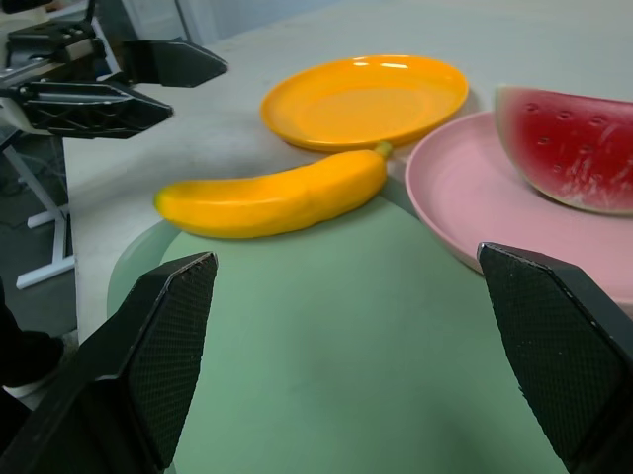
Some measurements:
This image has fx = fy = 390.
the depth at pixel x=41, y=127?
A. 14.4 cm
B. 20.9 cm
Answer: B
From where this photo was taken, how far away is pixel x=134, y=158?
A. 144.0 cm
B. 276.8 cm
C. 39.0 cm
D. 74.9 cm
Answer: C
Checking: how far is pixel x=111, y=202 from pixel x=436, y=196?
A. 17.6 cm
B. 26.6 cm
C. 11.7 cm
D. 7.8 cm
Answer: B
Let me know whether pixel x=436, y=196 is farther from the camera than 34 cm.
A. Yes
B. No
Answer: B
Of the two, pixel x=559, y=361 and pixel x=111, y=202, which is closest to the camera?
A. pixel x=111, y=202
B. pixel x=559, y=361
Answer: B
